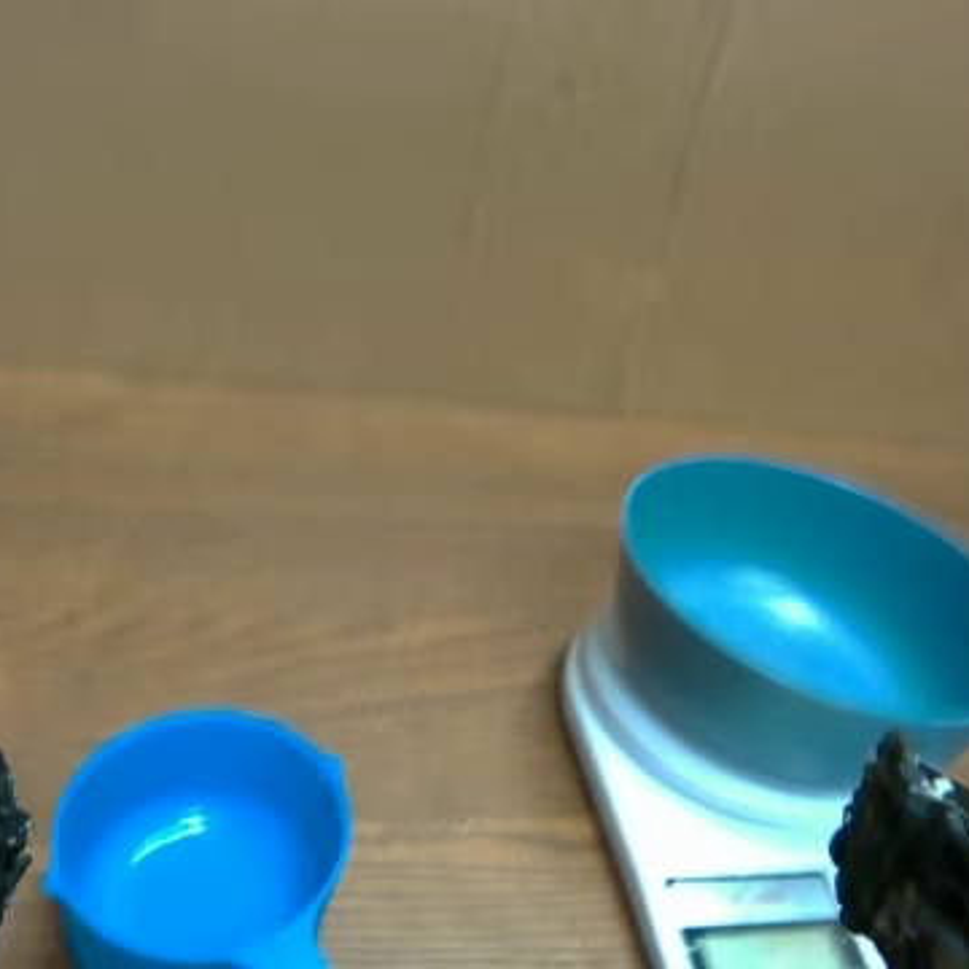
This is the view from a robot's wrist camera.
In its own frame, the gripper should go toward the white scale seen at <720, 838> by 10.2 centimeters right and 19.0 centimeters down.
Relative to the gripper, the blue bowl seen at <827, 628> is on the right.
In the pointing direction, the distance still to close between the jaws and the blue bowl seen at <827, 628> is 27.7 centimeters.
